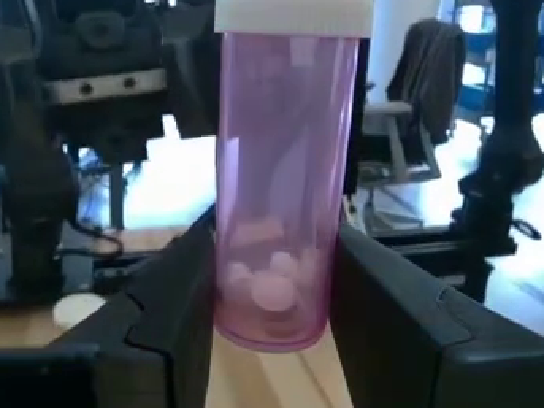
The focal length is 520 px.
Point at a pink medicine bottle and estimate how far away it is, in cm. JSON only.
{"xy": [286, 170], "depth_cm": 9.2}
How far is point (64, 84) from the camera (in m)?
0.240
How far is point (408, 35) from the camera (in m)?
2.511
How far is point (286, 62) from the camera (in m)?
0.087
